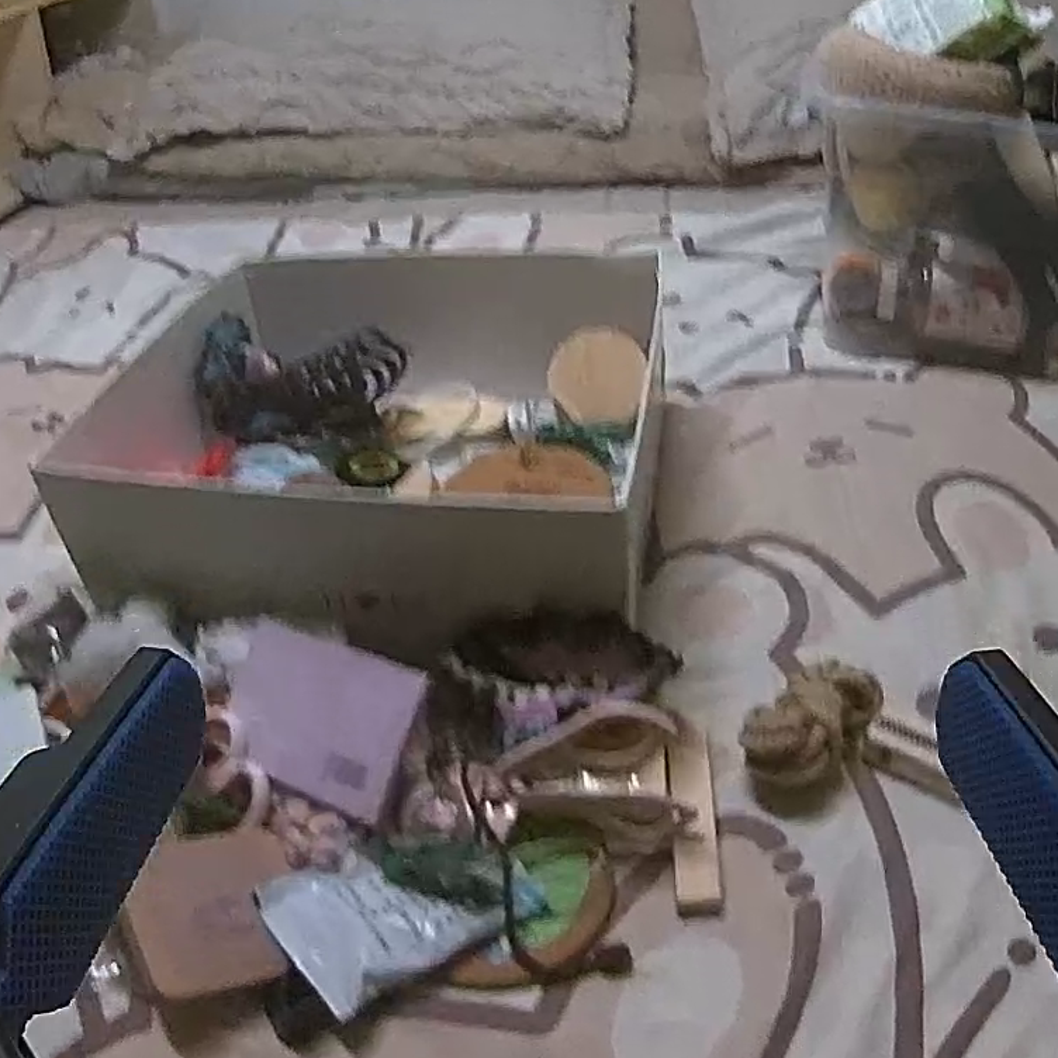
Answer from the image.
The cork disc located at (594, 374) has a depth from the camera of 56.2 centimetres.
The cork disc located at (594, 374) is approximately 6.4 centimetres in width.
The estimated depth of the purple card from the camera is 33.1 centimetres.
